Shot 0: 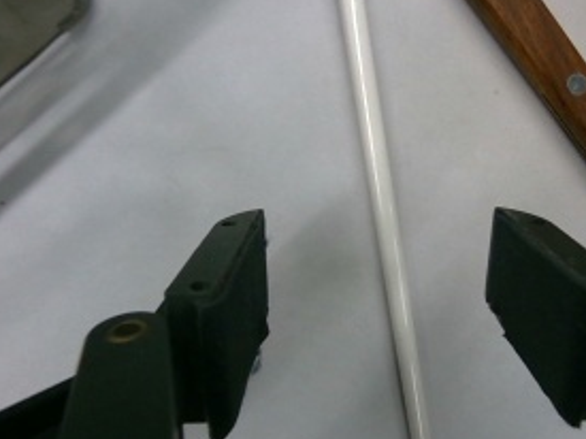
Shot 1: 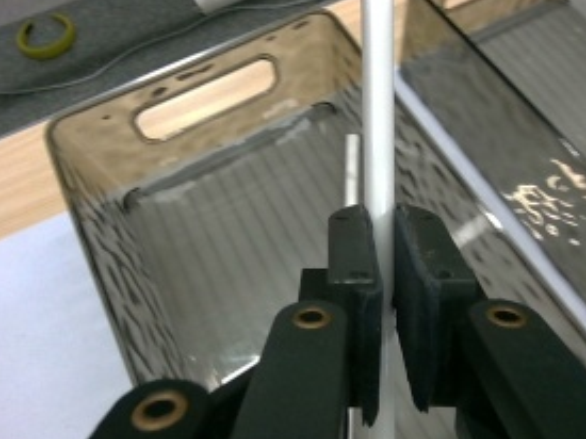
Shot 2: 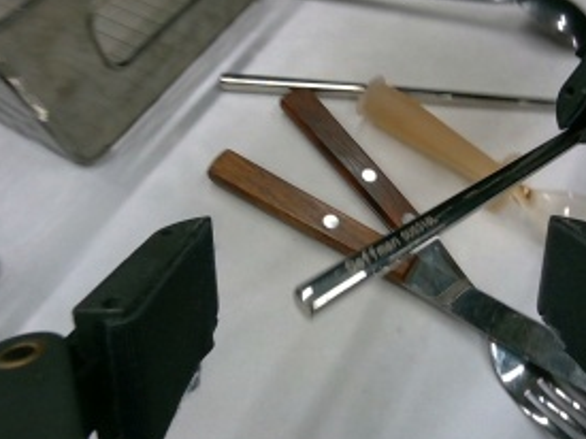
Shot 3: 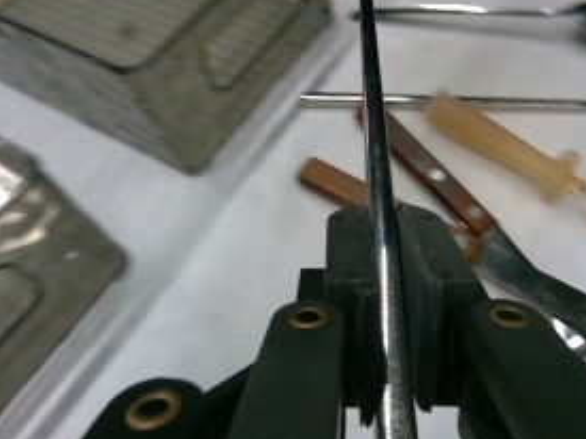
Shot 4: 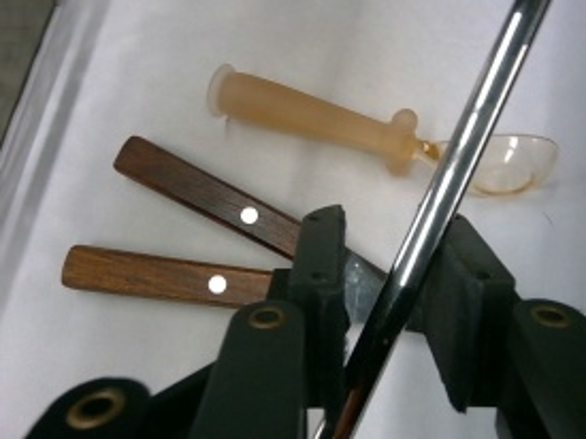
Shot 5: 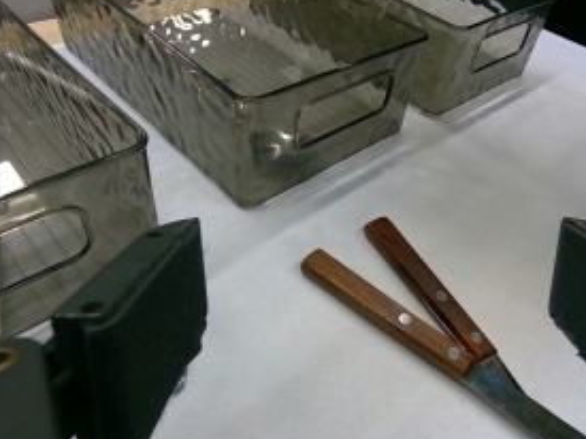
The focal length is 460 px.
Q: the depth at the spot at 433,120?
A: 14.4 in
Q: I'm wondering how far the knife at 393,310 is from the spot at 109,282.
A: 6.8 in
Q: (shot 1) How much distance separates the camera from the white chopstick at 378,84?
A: 3.5 in
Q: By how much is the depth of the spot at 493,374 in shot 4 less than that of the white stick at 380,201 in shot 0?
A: 2.4 in
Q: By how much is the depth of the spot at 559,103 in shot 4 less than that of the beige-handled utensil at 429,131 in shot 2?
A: 1.3 in
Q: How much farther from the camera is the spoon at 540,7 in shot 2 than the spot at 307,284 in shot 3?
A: 5.8 in
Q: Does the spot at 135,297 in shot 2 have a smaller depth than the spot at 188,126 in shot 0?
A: Yes
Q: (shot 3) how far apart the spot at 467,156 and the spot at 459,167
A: 0.3 in
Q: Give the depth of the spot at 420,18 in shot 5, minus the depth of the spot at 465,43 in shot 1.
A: 3.9 in
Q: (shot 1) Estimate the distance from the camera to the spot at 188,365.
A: 9.8 in
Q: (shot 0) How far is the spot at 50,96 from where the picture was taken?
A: 5.5 in
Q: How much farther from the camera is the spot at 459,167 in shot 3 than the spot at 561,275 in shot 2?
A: 5.7 in
